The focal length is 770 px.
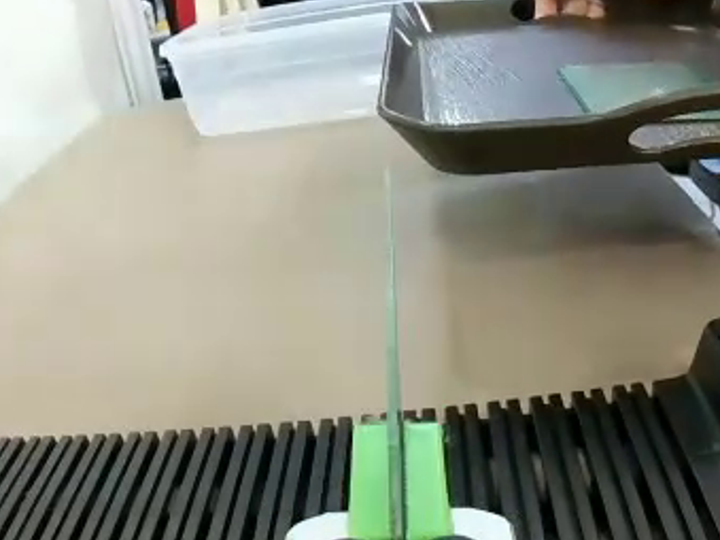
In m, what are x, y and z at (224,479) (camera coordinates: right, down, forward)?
(-0.049, 0.075, 0.265)

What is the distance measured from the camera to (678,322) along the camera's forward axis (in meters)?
0.342

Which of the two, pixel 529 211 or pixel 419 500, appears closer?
pixel 419 500

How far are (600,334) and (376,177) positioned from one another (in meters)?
0.283

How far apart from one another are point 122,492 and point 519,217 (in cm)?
30.7

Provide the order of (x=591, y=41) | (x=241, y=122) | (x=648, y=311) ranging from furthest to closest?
(x=241, y=122) → (x=591, y=41) → (x=648, y=311)

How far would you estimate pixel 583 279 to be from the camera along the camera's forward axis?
0.395 meters

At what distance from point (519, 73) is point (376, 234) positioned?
0.144 metres

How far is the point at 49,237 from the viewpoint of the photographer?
1.931 feet

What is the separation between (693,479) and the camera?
0.744ft

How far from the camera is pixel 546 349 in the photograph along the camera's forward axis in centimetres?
34.2

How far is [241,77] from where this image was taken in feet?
2.381

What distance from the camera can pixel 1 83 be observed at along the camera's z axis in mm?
1868

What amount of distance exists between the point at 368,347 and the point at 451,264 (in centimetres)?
9.2

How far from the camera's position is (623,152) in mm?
330

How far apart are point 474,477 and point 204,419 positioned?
5.39 inches

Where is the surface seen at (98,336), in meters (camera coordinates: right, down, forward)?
(-0.149, 0.038, 0.418)

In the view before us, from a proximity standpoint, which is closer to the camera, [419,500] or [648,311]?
[419,500]

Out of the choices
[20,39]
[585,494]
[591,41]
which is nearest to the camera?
[585,494]

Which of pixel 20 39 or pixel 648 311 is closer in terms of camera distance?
pixel 648 311

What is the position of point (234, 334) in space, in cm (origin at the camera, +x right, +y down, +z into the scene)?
(-6.6, 3.4, 39.9)

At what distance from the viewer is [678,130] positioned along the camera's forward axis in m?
0.320

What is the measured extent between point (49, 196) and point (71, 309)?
10.84 inches
